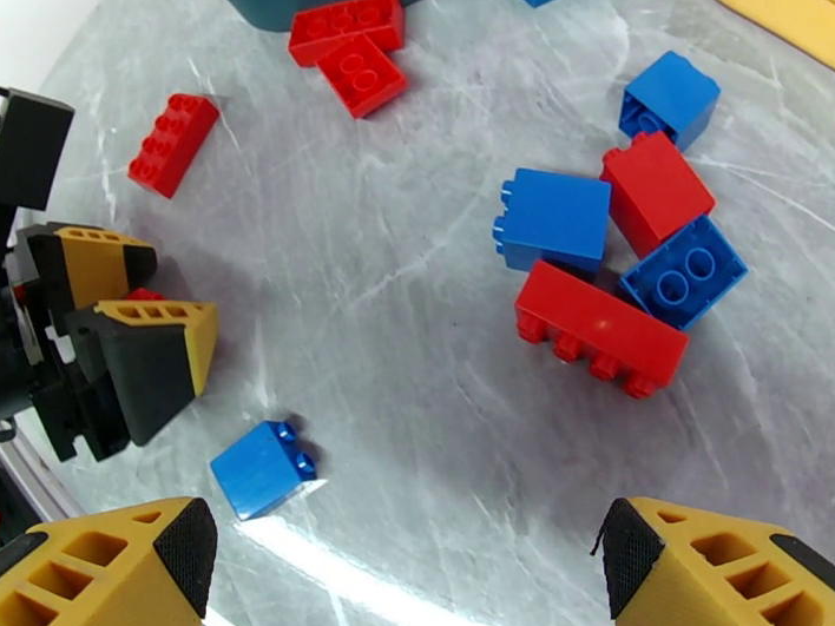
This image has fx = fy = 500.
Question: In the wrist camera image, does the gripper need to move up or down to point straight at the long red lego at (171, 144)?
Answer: up

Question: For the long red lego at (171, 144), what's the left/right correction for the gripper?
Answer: left 13.9 cm

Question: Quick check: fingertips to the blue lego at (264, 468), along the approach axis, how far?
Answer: 8.1 cm

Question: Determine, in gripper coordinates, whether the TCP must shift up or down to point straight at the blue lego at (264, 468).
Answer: down

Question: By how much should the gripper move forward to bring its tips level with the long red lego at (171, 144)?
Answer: 21.4 cm

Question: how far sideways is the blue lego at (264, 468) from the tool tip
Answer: left 6.1 cm

